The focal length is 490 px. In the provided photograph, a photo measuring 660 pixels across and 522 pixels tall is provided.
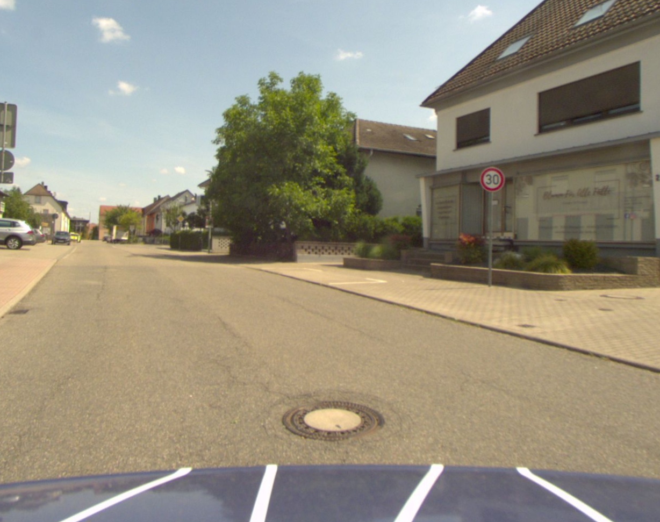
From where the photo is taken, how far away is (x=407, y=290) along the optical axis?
12.8 m

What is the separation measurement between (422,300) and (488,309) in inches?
56.7

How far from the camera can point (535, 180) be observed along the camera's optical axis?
17335 mm

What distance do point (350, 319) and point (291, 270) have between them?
10108 mm

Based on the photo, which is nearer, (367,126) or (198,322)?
(198,322)

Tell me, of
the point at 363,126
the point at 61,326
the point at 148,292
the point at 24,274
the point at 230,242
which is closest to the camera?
the point at 61,326

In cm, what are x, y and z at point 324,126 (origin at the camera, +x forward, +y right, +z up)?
(2325, -39, 650)

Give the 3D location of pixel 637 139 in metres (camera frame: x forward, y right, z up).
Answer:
(14.96, 8.68, 3.53)

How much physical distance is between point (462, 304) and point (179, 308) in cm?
577

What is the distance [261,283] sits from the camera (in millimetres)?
14405

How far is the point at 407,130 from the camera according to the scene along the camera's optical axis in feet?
112

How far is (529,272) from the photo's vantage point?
1285 cm

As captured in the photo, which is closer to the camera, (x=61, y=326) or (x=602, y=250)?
(x=61, y=326)

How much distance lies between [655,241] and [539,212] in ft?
12.0

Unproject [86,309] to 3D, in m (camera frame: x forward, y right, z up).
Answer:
(9.19, -4.82, -0.96)

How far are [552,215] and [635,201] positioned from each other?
2.59 meters

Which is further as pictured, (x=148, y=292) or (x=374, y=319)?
(x=148, y=292)

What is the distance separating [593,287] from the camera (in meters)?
12.2

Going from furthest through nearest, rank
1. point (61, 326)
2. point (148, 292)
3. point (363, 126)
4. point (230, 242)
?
point (230, 242), point (363, 126), point (148, 292), point (61, 326)

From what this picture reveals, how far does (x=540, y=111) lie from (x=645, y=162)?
4.72 meters

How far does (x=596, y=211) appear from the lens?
15.5 m

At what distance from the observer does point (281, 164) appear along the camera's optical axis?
23.8m

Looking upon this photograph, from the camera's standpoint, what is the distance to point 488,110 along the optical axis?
65.4ft
